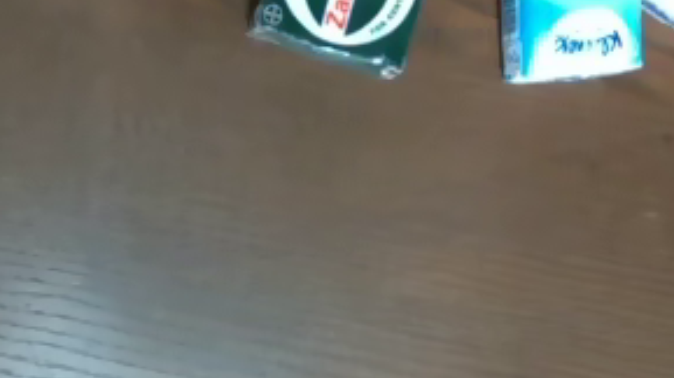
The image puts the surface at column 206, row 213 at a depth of 12.6 inches.
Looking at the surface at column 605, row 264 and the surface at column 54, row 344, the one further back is the surface at column 605, row 264.
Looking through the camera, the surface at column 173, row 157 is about 12.4 inches away.
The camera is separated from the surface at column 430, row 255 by 13.6 inches.
